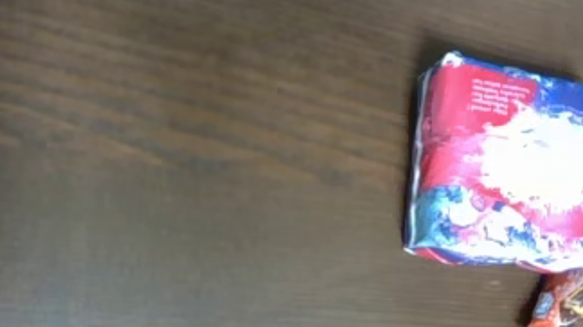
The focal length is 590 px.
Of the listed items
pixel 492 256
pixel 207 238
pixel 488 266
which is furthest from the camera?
pixel 488 266

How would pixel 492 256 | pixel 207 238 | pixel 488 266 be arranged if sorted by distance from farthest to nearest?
pixel 488 266
pixel 207 238
pixel 492 256

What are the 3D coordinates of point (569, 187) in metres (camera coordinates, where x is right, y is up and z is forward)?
(0.167, -0.015, 0.330)

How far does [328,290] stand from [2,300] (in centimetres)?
17.0

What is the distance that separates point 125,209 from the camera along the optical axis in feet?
1.123

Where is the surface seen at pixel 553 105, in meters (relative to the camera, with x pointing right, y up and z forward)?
(0.160, 0.036, 0.338)

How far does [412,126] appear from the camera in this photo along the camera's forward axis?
384 millimetres

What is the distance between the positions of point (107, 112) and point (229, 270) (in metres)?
0.112

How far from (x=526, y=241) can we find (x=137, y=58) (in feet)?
0.815

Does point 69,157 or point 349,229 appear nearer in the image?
point 69,157

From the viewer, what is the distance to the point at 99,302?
333 millimetres

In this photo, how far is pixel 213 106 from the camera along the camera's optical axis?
36.0 cm

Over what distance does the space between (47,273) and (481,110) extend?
0.828 ft

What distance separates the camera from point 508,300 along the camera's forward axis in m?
0.379

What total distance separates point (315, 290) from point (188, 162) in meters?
0.106

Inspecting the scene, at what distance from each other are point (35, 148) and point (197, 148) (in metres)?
0.082

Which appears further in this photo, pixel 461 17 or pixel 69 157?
pixel 461 17

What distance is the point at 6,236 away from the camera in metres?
0.330

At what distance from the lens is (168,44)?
0.360m

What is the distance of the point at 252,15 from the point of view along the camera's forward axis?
1.225 feet

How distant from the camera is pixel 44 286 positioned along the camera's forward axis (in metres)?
0.330

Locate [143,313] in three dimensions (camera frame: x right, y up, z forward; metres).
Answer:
(-0.079, -0.082, 0.336)

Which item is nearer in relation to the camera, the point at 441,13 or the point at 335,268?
the point at 335,268
